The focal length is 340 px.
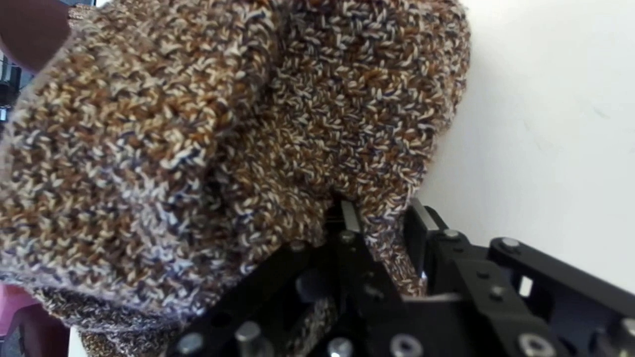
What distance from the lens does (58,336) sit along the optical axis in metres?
1.340

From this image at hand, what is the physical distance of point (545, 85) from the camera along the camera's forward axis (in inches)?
15.40

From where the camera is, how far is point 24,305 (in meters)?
1.586

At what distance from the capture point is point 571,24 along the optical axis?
388mm

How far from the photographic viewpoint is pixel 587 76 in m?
0.375

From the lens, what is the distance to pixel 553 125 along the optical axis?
0.385 metres

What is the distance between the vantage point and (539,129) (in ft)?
1.289

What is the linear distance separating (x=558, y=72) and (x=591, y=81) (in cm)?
3.3

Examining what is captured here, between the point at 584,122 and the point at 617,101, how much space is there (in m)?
0.036

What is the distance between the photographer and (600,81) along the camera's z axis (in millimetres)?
369

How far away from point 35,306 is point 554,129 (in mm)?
1935

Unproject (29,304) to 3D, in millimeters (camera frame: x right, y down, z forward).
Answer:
(-1328, 594, 1593)

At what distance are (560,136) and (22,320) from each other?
6.242 feet

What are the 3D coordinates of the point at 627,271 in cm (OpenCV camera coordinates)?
(32.8, 9.8, 35.4)

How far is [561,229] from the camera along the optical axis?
37.8cm

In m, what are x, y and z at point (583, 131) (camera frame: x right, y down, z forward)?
(0.297, -0.051, 0.372)
